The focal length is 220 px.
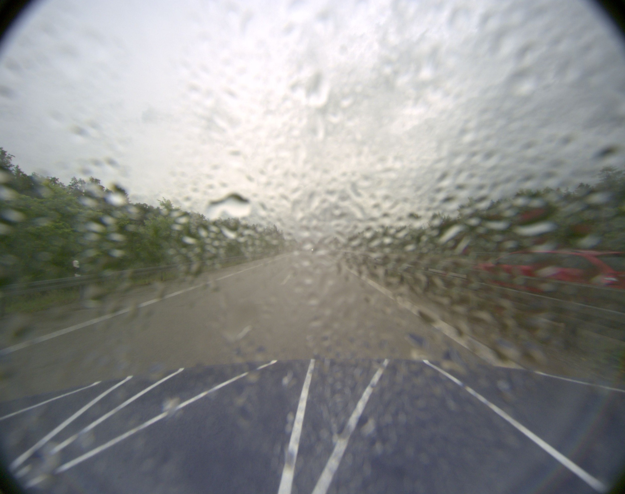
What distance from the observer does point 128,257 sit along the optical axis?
44.8 ft

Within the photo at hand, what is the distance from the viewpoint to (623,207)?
567 inches

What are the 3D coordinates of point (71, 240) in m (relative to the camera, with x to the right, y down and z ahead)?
(-10.80, -0.42, 9.76)

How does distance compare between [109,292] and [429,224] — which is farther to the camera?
[429,224]

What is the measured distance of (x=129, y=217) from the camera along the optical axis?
1322 centimetres

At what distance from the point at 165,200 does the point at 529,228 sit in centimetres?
3113

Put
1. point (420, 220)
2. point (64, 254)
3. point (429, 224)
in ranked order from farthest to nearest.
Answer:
point (420, 220)
point (429, 224)
point (64, 254)

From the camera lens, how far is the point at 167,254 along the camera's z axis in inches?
650

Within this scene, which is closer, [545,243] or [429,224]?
[545,243]

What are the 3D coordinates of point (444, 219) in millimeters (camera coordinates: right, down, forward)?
(19715, -4464, 33031)

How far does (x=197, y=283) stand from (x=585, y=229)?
25904 millimetres

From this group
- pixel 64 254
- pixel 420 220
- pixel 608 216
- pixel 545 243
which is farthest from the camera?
pixel 420 220

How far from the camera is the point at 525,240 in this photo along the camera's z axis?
20.6 metres

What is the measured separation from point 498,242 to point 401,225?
24.6m

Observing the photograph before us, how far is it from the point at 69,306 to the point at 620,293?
14.6 m

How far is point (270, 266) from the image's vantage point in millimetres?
19177

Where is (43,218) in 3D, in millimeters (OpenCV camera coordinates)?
(-11962, -1356, 9722)

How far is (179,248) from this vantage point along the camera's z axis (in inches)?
709

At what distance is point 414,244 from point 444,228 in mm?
9714

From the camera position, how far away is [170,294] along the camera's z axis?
27.7ft

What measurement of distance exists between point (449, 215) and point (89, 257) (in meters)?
38.7

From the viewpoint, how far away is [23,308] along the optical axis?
23.6 ft
